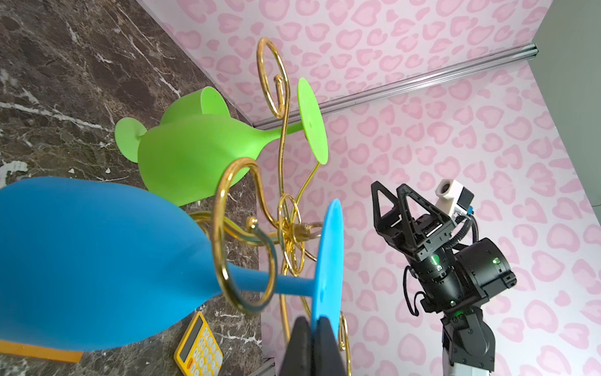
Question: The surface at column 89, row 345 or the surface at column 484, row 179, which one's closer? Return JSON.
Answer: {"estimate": "surface at column 89, row 345"}

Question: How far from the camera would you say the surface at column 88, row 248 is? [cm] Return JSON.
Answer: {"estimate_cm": 11.9}

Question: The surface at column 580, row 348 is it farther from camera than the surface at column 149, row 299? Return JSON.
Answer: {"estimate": true}

